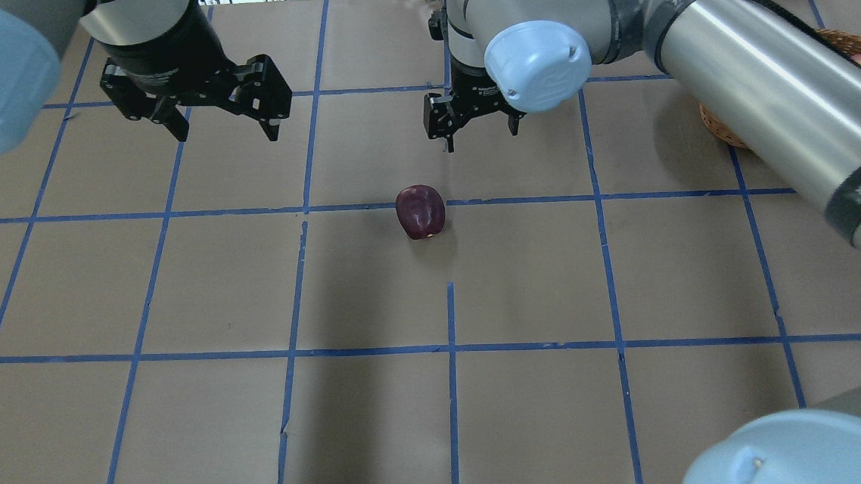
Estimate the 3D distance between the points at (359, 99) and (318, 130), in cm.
9.7
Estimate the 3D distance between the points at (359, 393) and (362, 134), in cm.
44.1
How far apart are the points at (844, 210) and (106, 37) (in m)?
0.47
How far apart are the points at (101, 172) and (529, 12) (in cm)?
86.3
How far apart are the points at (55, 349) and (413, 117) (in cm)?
68.3
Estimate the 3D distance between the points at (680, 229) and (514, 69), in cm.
55.6
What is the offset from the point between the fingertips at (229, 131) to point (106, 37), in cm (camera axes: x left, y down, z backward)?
1.1, -3.6, 18.1
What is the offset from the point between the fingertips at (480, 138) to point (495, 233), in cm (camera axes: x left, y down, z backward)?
-3.5, 13.8, -12.5
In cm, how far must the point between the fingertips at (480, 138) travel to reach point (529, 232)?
20.4
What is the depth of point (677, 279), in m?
0.81
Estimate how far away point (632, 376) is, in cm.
75.5
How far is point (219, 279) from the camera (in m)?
0.85
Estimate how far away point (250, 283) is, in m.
0.84
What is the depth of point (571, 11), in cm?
42.1
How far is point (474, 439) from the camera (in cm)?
72.8
